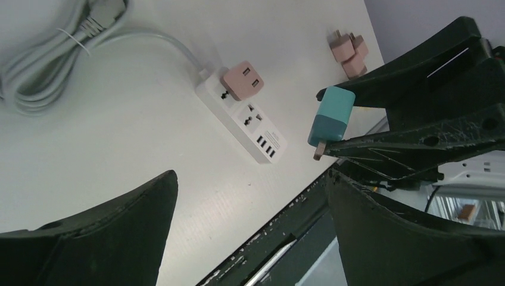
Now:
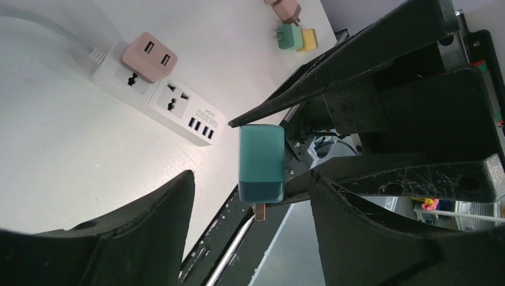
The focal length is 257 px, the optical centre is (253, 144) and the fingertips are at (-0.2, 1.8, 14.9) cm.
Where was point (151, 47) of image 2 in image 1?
[247, 72]
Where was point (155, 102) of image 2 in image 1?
[237, 116]
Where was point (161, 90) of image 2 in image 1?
[242, 108]
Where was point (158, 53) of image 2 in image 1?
[251, 77]
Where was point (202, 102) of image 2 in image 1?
[271, 125]
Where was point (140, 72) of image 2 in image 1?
[232, 90]
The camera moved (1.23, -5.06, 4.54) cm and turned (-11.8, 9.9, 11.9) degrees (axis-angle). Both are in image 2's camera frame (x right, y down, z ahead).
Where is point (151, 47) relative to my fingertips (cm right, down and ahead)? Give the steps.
In image 1: (247, 72)
Lens distortion: small
Corrected for the turn = (247, 72) rotated by (11.8, -9.9, -11.9) degrees = (177, 16)
Shift in y = 16 − 47 = -31 px
Pixels from centre = 16 − 144 = -128 px
Depth = (focal length × move down − pixels from centre × move ahead) / shift = (257 × (-5.06) − (-128) × 4.54) / (-31) = (-1300.42 − (-581.12)) / (-31) = -719.3 / (-31) = 23.2 cm
Right of the camera = (x − centre x) × depth / focal length = (151 − 253) × 23.2 / 257 = -9.2 cm
Down from the camera = (y − centre y) × depth / focal length = (47 − 144) × 23.2 / 257 = -8.8 cm
From the fingertips = (right, down, depth) − fingertips = (-9.2, -8.8, 23.2) − (-0.2, 1.8, 14.9) = (-9.0, -10.6, 8.3) cm
Would the fingertips close on that exact spot? no
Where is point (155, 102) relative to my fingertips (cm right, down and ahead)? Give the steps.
In image 1: (237, 116)
Lens distortion: small
Corrected for the turn = (237, 116) rotated by (11.8, -9.9, -11.9) degrees = (178, 68)
Shift in y = 68 − 102 = -34 px
Pixels from centre = 68 − 144 = -76 px
Depth = (focal length × move down − pixels from centre × move ahead) / shift = (257 × (-5.06) − (-76) × 4.54) / (-34) = (-1300.42 − (-345.04)) / (-34) = -955.38 / (-34) = 28.1 cm
Right of the camera = (x − centre x) × depth / focal length = (155 − 253) × 28.1 / 257 = -10.7 cm
Down from the camera = (y − centre y) × depth / focal length = (102 − 144) × 28.1 / 257 = -4.6 cm
From the fingertips = (right, down, depth) − fingertips = (-10.7, -4.6, 28.1) − (-0.2, 1.8, 14.9) = (-10.5, -6.4, 13.2) cm
Would the fingertips close on that exact spot? no
